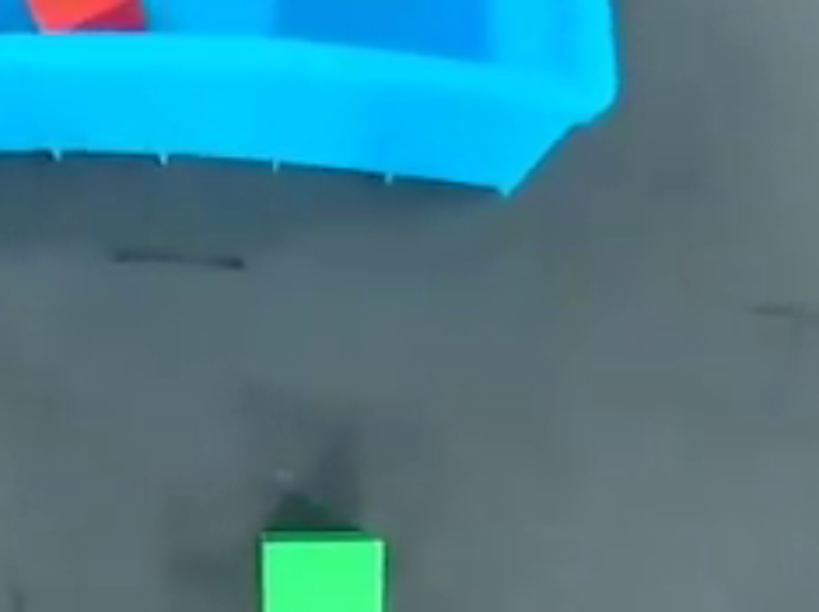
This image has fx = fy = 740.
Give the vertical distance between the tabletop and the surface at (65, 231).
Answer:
0 mm.
